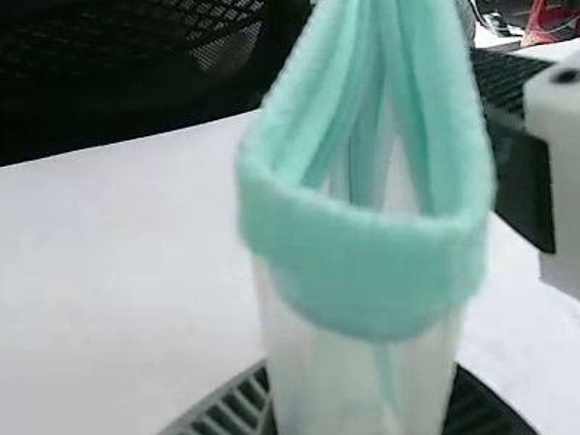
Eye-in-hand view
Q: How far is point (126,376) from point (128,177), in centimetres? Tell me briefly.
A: The direct distance between point (126,376) and point (128,177) works out to 13.0 cm.
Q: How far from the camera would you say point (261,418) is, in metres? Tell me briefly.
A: In this image, the depth of point (261,418) is roughly 0.108 m.
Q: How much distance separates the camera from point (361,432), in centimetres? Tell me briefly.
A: The camera sees point (361,432) at a depth of 9.8 cm.
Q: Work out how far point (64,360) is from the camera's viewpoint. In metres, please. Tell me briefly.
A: The camera sees point (64,360) at a depth of 0.300 m.
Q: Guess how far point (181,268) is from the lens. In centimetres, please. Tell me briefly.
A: The range from the camera to point (181,268) is 32.8 cm.
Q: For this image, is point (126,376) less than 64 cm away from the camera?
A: Yes
